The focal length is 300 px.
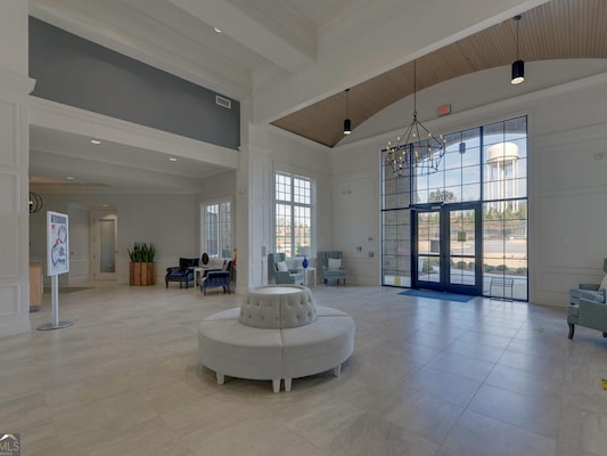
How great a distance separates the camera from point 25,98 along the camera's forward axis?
15.8 feet

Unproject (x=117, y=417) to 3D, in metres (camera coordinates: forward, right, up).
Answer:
(2.51, -1.48, -1.53)

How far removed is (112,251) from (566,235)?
14.0m

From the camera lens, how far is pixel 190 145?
23.1 feet

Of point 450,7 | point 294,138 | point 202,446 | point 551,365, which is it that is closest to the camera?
point 202,446

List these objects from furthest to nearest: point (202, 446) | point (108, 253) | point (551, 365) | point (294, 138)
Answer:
point (108, 253) > point (294, 138) > point (551, 365) > point (202, 446)

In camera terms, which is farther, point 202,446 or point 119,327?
point 119,327

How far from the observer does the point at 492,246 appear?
702cm

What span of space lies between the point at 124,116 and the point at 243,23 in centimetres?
298

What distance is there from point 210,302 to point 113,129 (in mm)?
3998

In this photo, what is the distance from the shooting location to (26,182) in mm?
4888

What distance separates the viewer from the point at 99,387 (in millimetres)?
3030

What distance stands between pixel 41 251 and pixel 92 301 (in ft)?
14.8

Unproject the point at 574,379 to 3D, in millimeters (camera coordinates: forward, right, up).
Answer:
(2979, 2804, -1558)

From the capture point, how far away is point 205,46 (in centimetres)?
638

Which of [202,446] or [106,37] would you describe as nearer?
[202,446]

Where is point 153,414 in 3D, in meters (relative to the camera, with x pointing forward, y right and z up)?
(2.55, -1.23, -1.53)

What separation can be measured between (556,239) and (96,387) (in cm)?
799

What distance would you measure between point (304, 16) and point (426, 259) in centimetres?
643

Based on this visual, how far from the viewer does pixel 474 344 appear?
397 cm

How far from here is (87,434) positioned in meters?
2.29

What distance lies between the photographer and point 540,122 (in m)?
6.28
